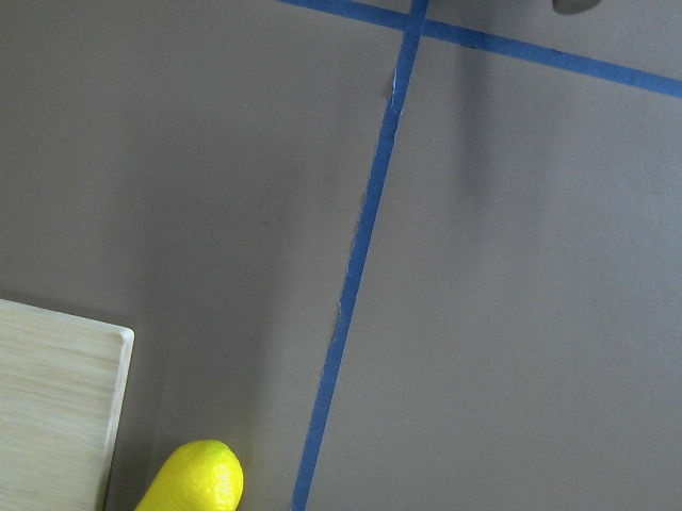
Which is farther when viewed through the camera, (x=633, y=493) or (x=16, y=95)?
(x=633, y=493)

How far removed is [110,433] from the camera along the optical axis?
1.039 feet

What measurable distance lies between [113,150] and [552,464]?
1.156 feet

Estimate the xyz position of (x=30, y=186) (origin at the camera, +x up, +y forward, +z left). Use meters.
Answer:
(0.043, 0.314, 0.199)

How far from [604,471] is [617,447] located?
18mm

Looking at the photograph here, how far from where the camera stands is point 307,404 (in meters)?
0.33

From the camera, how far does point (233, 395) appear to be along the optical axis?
1.066 feet

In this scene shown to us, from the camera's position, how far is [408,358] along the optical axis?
0.32m

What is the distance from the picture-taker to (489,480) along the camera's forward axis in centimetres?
32.9

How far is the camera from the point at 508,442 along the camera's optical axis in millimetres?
327

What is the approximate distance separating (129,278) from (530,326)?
0.858 feet

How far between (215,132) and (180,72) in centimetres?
4.2

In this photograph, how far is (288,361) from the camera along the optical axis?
0.32 meters

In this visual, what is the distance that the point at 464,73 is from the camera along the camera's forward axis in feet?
1.01

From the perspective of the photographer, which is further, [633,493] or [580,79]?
[633,493]

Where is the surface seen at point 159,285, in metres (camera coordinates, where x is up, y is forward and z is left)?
(-0.021, 0.319, 0.118)

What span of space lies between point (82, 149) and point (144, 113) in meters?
0.05

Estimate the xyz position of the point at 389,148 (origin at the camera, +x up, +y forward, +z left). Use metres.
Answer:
(0.067, 0.311, -0.030)

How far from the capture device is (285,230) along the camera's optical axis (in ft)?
1.04

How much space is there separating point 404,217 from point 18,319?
0.25 m
